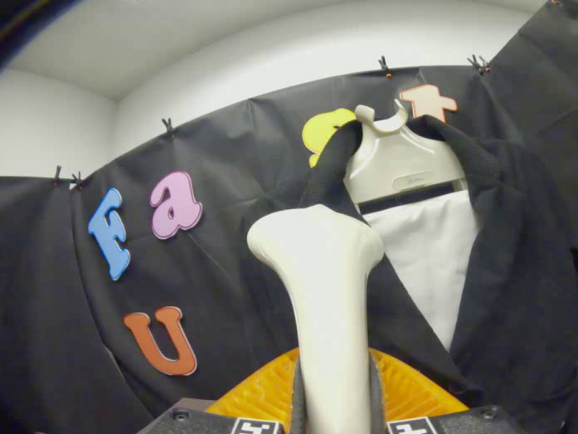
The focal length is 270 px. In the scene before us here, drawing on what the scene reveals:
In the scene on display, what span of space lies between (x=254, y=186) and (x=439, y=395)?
0.735 m

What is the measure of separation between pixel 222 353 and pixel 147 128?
1008mm

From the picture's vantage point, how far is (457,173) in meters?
0.242

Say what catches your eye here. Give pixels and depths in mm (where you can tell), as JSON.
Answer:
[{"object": "white panel", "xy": [428, 265], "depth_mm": 222}, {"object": "garment steamer", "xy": [326, 314], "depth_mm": 114}, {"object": "pale hanger form", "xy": [395, 165]}, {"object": "dark jacket", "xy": [515, 273], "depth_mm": 184}]

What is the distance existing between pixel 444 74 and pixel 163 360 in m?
1.541

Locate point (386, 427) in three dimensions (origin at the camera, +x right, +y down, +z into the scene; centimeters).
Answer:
(2.6, 7.4, 5.2)

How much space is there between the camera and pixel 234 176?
2.552ft

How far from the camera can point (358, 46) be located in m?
0.802

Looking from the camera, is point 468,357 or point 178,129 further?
point 178,129

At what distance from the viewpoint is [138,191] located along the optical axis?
0.847 meters

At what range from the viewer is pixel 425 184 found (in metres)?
0.251

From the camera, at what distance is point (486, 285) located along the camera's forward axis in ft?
0.611

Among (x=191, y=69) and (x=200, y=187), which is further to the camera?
(x=191, y=69)

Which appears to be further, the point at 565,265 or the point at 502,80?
the point at 502,80

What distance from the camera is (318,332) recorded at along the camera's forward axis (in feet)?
0.363

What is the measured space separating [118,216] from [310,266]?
967mm

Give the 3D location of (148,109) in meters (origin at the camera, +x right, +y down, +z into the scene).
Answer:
(-0.672, -0.569, 0.998)

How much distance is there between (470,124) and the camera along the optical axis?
0.670m
